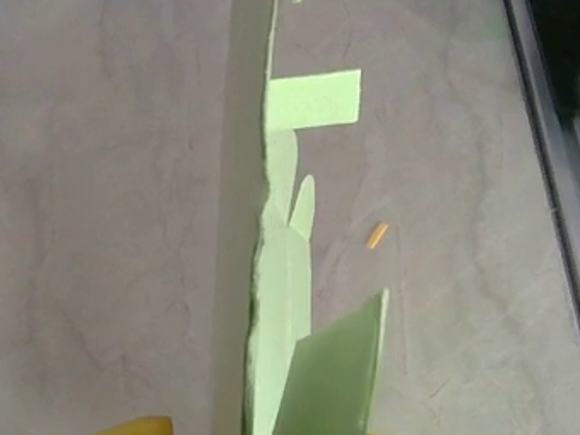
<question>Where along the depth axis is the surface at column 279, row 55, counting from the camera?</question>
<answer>Maybe 55.5 cm.</answer>
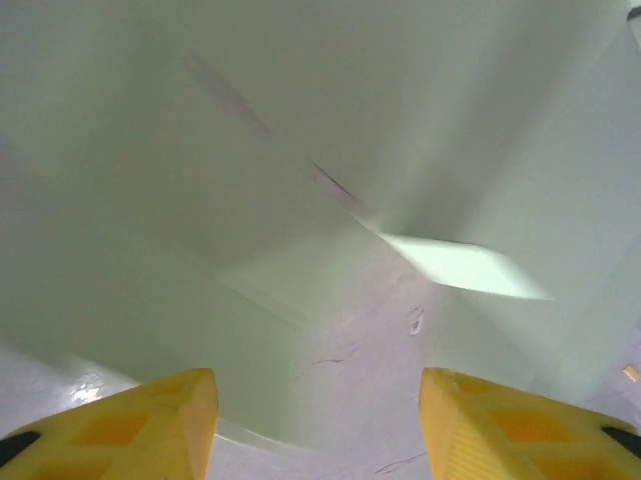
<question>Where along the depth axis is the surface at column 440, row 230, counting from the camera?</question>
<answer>Maybe 16.0 cm.</answer>
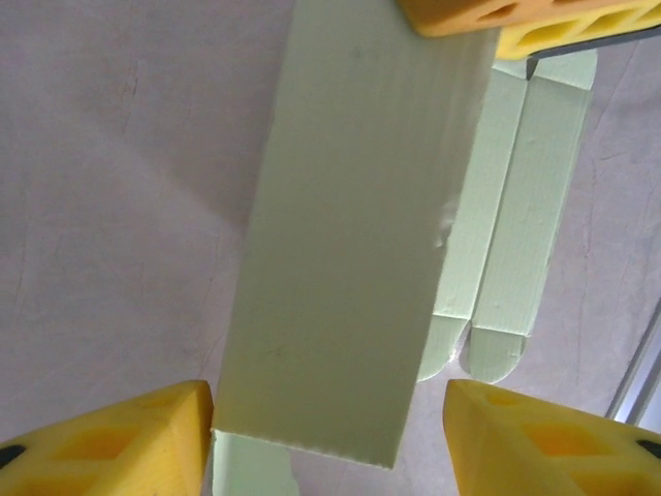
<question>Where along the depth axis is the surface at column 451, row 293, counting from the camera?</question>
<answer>Maybe 23.3 cm.</answer>
